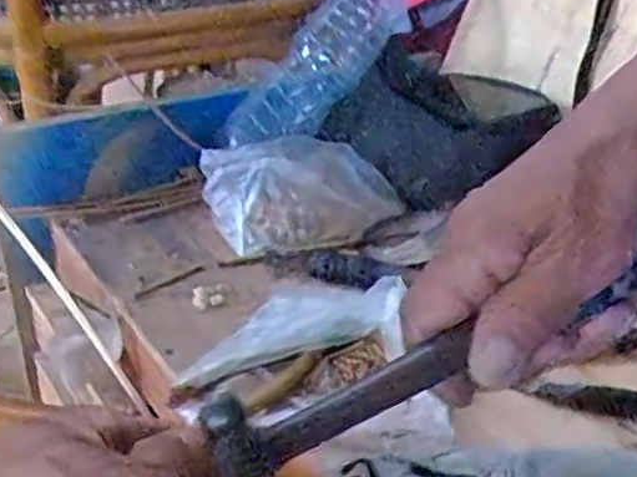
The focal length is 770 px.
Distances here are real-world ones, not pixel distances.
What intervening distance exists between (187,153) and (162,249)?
0.128 m

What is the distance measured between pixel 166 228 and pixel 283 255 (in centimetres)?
11.3

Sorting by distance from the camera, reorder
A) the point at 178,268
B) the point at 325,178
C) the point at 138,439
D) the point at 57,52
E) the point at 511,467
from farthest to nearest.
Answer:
the point at 57,52
the point at 325,178
the point at 178,268
the point at 511,467
the point at 138,439

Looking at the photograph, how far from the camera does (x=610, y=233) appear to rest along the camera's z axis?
0.838 ft

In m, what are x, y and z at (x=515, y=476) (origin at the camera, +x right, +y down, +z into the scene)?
(0.086, 0.104, 0.328)

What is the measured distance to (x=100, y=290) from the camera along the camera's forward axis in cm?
62.6

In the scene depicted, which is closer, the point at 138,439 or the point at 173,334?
the point at 138,439

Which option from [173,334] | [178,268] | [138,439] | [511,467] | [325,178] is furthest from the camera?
[325,178]

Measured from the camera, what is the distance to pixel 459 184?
742mm

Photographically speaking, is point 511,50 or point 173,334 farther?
point 511,50

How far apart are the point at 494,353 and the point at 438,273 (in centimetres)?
3.5

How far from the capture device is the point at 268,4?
0.976 m

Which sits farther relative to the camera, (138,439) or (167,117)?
(167,117)

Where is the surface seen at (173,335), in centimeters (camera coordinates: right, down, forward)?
(-10.7, 7.2, 57.0)

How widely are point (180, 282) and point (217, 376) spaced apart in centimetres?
13.6

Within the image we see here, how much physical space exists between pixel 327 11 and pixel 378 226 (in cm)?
22.1

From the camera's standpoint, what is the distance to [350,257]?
2.196 feet

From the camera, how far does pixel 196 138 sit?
0.755m

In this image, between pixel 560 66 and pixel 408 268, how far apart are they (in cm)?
28.3

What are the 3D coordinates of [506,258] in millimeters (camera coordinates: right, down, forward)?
(65, 7, 264)

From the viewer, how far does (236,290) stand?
2.045ft

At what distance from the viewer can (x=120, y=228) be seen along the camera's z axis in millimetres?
691

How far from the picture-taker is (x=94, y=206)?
71.0 centimetres
